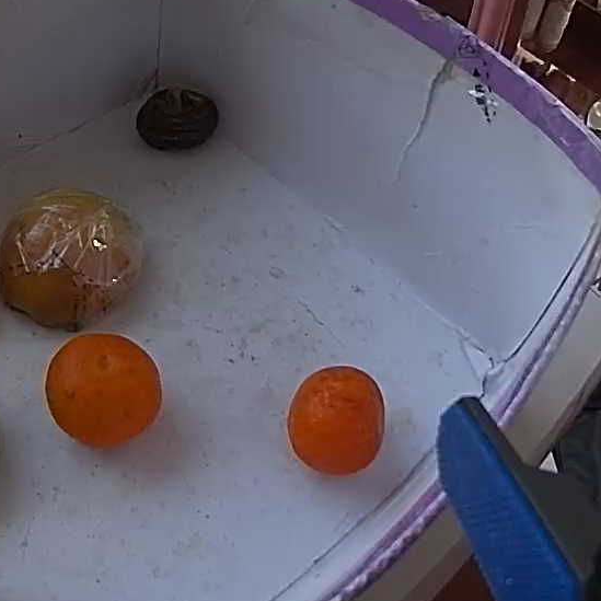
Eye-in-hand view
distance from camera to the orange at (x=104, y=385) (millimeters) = 219
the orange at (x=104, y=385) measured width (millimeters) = 40
